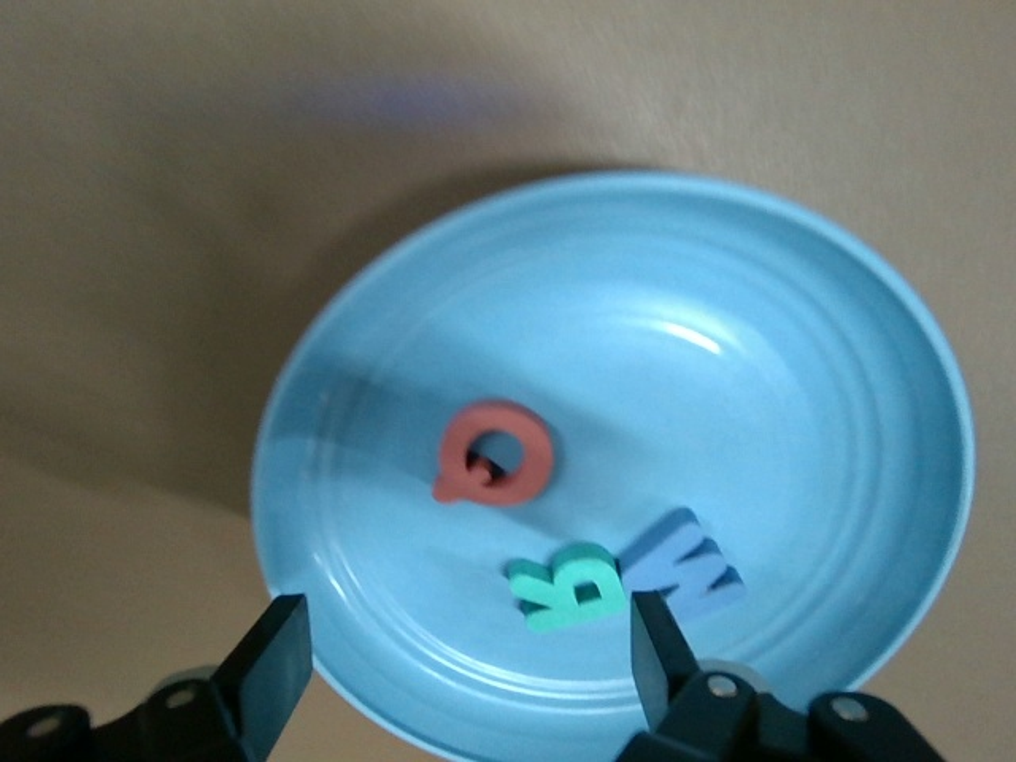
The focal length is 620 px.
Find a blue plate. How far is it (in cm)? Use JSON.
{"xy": [721, 357], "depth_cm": 16.7}
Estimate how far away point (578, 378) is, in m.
0.169
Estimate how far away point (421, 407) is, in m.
0.170
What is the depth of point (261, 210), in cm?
15.6
